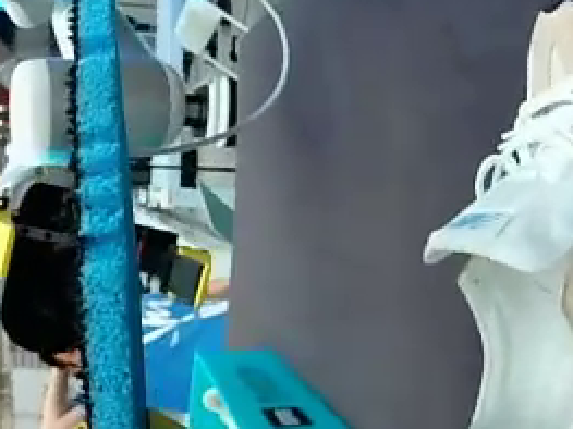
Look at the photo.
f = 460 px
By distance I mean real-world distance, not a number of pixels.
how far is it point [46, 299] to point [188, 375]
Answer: I'd say 123.8 centimetres.
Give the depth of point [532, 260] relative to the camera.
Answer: It's 16.1 centimetres away.
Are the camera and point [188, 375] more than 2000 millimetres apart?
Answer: no
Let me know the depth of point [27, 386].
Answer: Point [27, 386] sits about 590.2 centimetres away.
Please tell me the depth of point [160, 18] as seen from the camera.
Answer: It's about 232.7 centimetres away.
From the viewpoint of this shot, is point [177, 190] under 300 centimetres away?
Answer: yes
